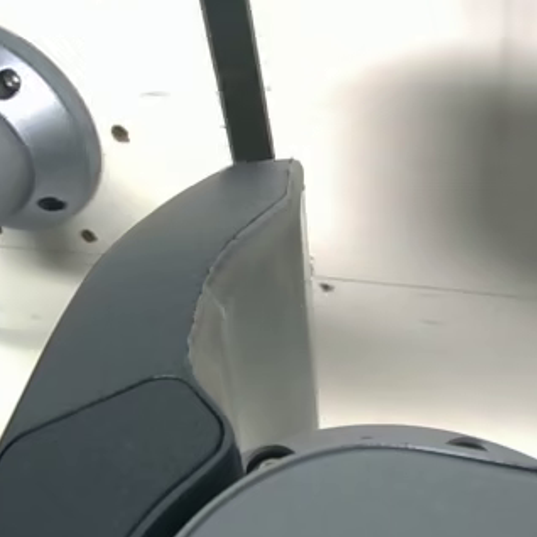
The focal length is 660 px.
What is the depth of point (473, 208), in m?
0.27
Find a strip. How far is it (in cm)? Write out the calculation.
Position in the image: (232, 51)
Opposite edges: (212, 57), (257, 48)
Span in pixels = sqrt((257 - 212)**2 + (57 - 48)**2) = 46 px
Real span ~ 1.9 cm
Depth = focal length * real span / span in pixels = 660 * 1.9 / 46 = 27.3 cm
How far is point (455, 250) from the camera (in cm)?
28.2
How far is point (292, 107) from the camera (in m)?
0.26
